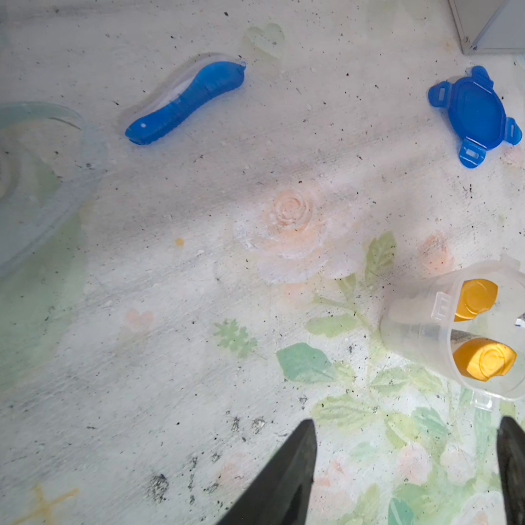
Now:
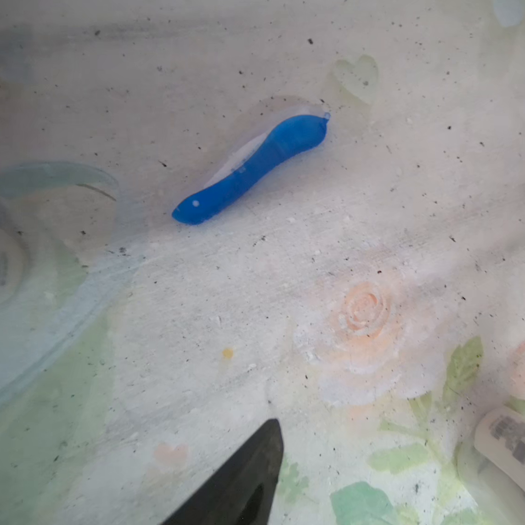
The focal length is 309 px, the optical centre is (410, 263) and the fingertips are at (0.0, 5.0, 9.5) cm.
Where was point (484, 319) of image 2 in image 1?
[394, 219]
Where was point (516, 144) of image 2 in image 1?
[406, 86]
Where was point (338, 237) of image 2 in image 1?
[263, 156]
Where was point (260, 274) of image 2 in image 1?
[201, 183]
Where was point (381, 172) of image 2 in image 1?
[294, 108]
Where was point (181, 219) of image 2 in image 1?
[132, 139]
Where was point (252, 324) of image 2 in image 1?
[198, 220]
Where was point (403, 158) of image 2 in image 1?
[311, 97]
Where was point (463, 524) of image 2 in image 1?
[395, 379]
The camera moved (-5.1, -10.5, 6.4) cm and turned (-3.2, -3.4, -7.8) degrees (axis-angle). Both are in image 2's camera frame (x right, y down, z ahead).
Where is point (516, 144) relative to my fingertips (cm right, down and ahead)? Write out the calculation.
In image 1: (406, 86)
Lens distortion: small, but non-square pixels can throw off triangulation
Depth ≈ 27.2 cm
Right of the camera ≈ 9.3 cm
Down from the camera ≈ -9.7 cm
Offset = (right, down, depth) - fingertips = (9.3, -9.7, 27.2) - (0.0, 5.0, 9.5) = (9.3, -14.7, 17.7) cm
Between the fingers? no
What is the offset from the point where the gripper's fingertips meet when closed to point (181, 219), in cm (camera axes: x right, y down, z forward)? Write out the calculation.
In image 1: (132, 139)
Lens distortion: small
Corrected for the turn = (132, 139) rotated by (3.2, 3.4, 7.8) degrees = (176, 90)
Parallax in y = 90 - 219 = -129 px
Pixels from centre = 90 - 263 = -173 px
Depth = (focal length · move down - pixels from centre · move ahead) / parallax = (309 · (-10.5) - (-173) · 6.4) / (-129) = (-3244.5 - (-1107.2)) / (-129) = -2137.3 / (-129) = 16.6 cm
Right of the camera ≈ -12.3 cm
Down from the camera ≈ -2.2 cm
Offset = (right, down, depth) - fingertips = (-12.3, -2.2, 16.6) - (0.0, 5.0, 9.5) = (-12.3, -7.2, 7.1) cm
Between the fingers? no
